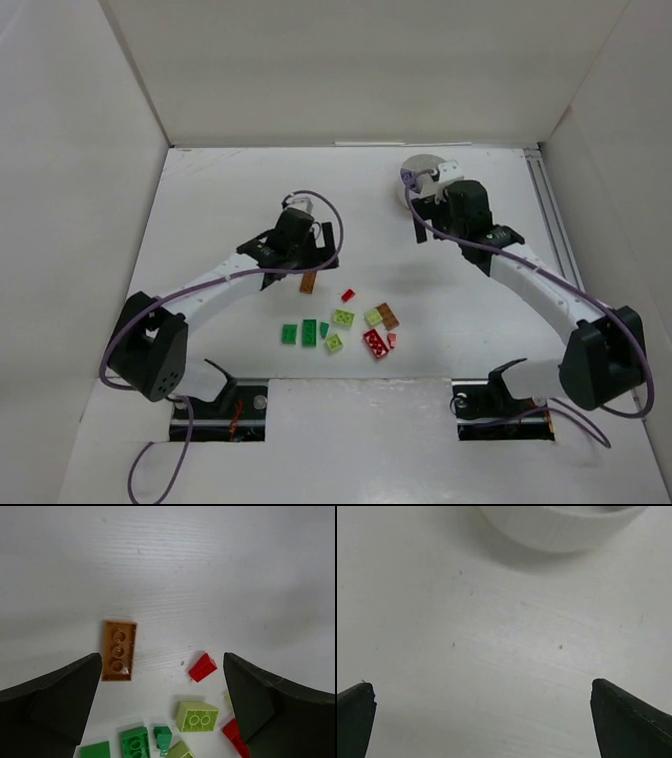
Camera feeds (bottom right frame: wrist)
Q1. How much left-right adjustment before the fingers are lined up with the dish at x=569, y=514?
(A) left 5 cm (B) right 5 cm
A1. (B)

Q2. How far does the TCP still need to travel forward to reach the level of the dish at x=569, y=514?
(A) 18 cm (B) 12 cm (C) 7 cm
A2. (B)

